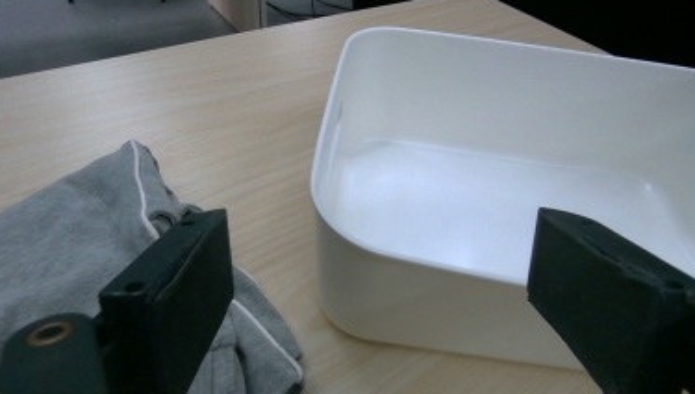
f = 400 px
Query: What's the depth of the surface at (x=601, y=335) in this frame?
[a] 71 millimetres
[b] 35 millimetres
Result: [a] 71 millimetres
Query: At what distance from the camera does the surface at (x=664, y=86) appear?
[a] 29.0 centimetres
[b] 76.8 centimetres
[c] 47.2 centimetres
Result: [a] 29.0 centimetres
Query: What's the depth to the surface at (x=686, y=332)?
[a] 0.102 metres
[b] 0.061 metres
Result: [b] 0.061 metres
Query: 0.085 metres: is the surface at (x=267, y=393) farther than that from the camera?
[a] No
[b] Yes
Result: [b] Yes
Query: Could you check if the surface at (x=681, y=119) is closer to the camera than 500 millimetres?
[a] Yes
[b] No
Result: [a] Yes
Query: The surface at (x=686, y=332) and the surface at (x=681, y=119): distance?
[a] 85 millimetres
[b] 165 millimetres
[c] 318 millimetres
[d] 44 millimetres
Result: [c] 318 millimetres
